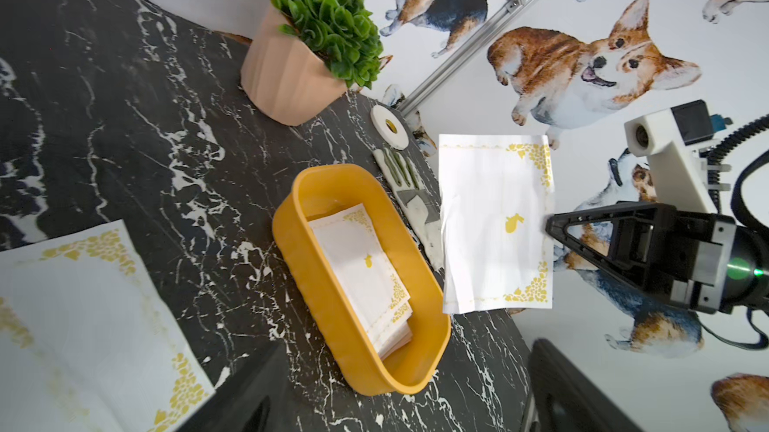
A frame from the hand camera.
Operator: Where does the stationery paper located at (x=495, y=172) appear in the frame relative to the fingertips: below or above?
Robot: above
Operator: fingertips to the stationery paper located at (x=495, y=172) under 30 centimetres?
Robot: yes
